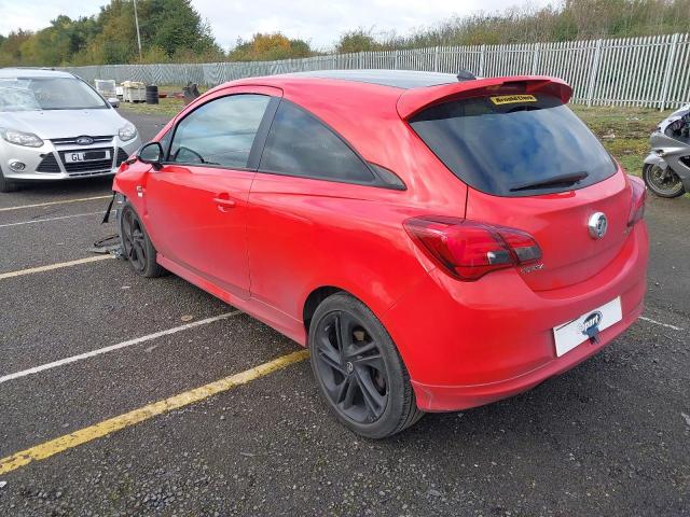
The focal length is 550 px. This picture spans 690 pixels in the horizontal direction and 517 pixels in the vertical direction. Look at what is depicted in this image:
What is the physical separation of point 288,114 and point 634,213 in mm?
1849

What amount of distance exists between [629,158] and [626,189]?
275 inches

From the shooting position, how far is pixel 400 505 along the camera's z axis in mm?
2215

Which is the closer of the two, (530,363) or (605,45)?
(530,363)

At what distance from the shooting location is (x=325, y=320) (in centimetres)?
268

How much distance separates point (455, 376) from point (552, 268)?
599mm

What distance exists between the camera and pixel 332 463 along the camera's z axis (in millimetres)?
2465

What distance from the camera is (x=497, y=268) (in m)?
2.10

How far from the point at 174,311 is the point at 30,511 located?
77.6 inches

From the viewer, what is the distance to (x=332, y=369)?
2811 mm

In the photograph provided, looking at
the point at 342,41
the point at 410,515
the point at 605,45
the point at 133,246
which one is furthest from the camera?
the point at 342,41

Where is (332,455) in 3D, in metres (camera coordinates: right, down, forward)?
(-0.06, 0.91, 2.52)

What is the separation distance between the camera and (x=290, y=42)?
50750 millimetres

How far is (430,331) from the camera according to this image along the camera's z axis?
2.14 metres

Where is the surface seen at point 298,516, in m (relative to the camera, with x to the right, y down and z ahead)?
(-0.19, 1.03, 2.18)

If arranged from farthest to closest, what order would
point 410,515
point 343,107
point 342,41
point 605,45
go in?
point 342,41
point 605,45
point 343,107
point 410,515

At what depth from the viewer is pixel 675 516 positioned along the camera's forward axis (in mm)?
2119

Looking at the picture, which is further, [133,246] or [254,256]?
[133,246]

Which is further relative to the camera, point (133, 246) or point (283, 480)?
point (133, 246)

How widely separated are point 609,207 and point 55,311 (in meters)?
3.80

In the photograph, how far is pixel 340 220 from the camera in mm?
2449

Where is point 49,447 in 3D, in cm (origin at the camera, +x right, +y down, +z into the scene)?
(-141, 90, 260)

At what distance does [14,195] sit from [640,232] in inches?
331
